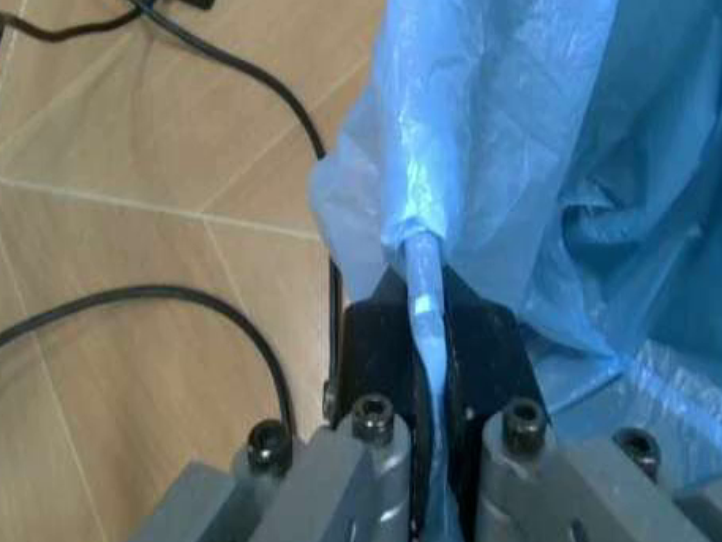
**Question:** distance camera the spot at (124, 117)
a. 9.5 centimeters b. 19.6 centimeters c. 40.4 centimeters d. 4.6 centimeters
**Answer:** c

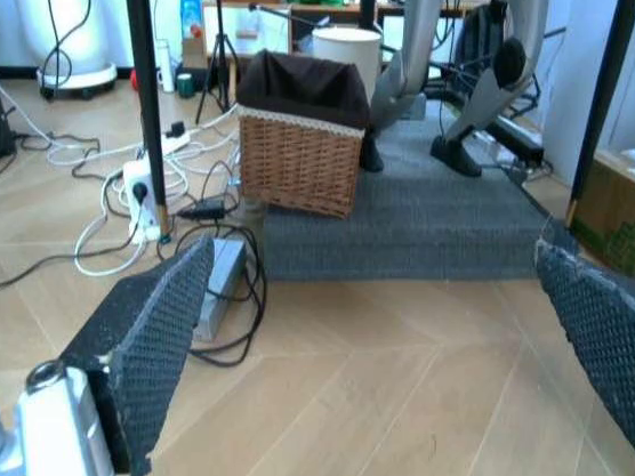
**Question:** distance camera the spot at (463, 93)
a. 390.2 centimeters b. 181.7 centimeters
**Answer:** b

